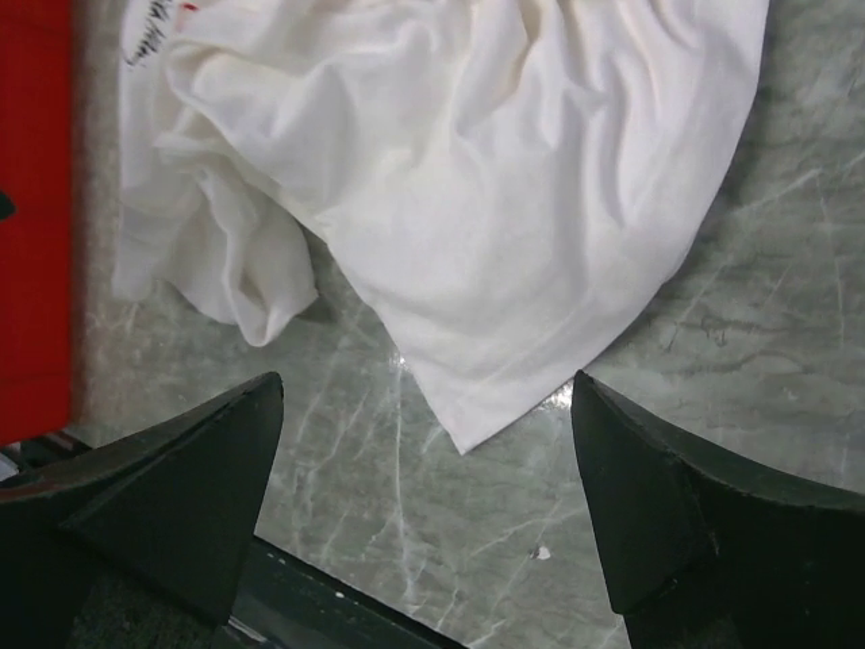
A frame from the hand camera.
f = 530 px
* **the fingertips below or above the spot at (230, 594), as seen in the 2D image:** Above.
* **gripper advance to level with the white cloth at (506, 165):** 10.1 cm.
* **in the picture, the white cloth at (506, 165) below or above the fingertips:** Above.
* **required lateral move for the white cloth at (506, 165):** Right.
